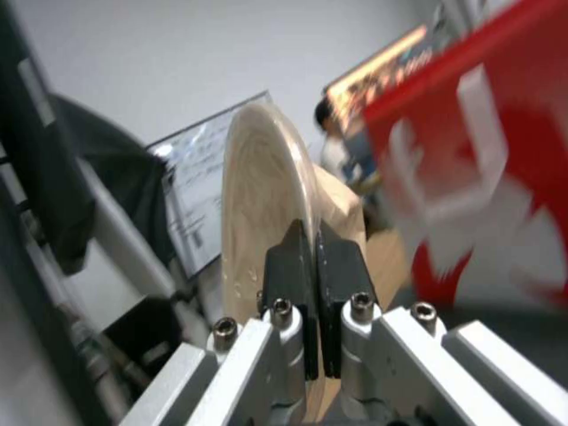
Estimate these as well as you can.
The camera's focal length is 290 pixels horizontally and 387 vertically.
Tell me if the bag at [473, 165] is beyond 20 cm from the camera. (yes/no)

yes

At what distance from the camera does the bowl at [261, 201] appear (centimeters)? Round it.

around 19 cm

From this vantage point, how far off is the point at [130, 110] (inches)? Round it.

around 94 in

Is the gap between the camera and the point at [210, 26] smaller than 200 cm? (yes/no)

no

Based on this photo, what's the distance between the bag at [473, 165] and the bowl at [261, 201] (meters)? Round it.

around 0.30 m

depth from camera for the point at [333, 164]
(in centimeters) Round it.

around 213 cm

